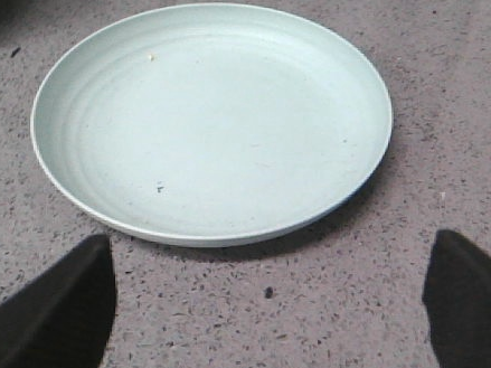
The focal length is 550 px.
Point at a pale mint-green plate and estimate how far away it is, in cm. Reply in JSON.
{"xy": [198, 123], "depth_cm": 33.5}
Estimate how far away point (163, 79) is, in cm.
36.3
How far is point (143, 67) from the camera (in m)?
0.369
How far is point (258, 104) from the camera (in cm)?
35.1
